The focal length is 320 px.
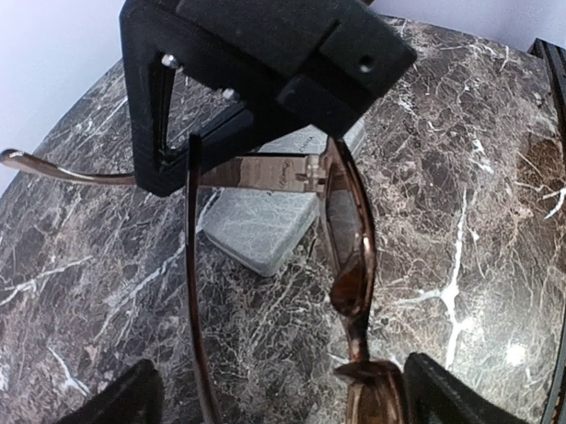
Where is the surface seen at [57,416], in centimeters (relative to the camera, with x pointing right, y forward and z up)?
(-20.6, 19.5, -18.9)

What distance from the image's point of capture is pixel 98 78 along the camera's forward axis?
0.495 metres

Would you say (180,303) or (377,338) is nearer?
(377,338)

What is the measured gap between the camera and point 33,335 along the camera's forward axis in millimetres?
240

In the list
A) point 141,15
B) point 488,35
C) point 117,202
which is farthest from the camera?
point 488,35

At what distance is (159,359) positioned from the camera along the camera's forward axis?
218 mm

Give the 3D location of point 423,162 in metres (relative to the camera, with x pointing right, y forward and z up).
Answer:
(0.132, 0.273, 0.046)

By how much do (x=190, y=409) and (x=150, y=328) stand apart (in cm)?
7.4

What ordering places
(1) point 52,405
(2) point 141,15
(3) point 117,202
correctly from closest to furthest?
(2) point 141,15
(1) point 52,405
(3) point 117,202

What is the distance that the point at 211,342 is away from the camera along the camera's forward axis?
0.221 meters

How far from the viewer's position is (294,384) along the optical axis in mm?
198

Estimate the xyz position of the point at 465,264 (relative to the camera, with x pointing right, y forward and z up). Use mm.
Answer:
(144, 220, -41)

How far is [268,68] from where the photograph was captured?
7.6cm

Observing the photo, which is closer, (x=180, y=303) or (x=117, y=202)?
(x=180, y=303)

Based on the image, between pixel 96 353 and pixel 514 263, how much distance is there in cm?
36.4

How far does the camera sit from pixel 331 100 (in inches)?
2.51

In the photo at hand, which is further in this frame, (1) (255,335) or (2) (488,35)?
(2) (488,35)

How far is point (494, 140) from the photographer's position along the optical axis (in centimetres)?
27.4

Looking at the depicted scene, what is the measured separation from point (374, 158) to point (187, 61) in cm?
23.4

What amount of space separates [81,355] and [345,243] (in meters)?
0.267

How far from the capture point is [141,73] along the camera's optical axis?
83 millimetres

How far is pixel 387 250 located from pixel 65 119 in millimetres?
515

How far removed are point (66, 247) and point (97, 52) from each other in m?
0.402
